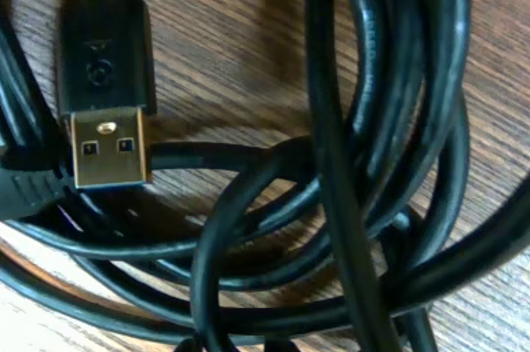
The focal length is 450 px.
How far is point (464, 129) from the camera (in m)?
0.089
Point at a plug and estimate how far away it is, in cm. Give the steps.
Position in the image: (103, 39)
Opposite edges: (58, 69), (153, 69)
Apparent span = 153 - 58 = 95 px
Real span: about 2.0 cm
Distance from the camera = focal length * real span / apparent span = 450 * 2.0 / 95 = 9.5 cm
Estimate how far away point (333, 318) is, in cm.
10.1
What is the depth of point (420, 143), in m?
0.085
